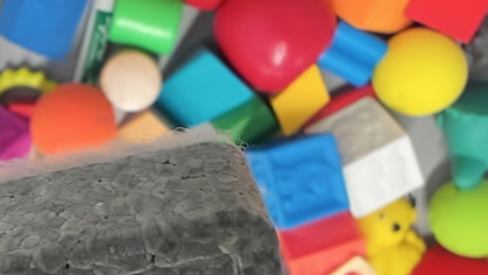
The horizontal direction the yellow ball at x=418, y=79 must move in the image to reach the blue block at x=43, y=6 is left.
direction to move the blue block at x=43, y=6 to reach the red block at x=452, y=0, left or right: right
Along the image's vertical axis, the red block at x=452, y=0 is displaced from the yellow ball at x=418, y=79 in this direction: up.
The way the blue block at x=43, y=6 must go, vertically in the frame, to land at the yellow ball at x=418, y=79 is down.
